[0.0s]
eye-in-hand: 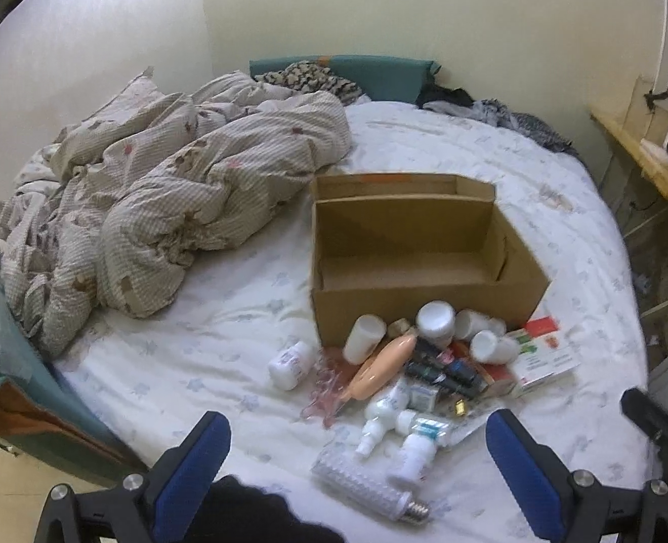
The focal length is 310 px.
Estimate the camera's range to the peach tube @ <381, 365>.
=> About 29.7 cm.
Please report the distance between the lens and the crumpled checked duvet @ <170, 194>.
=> About 40.8 cm.
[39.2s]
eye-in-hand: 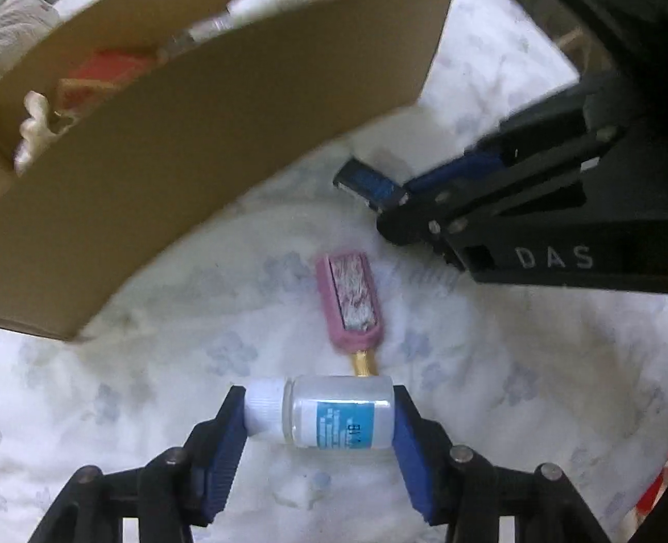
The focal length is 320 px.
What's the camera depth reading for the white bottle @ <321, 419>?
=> About 10.0 cm.
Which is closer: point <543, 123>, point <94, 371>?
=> Point <543, 123>.
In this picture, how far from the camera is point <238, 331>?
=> About 14.1 cm.
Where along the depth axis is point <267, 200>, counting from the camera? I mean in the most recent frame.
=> About 16.3 cm.
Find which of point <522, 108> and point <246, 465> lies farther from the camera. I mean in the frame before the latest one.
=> Point <522, 108>.
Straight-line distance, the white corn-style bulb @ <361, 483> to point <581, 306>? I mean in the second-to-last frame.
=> About 43.1 cm.
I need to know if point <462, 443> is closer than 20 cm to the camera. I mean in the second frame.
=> Yes.
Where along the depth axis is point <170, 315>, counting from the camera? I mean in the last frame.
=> About 14.2 cm.
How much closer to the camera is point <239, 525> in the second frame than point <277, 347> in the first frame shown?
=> 27.0 cm.
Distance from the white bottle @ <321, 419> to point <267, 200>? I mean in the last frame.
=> About 11.3 cm.
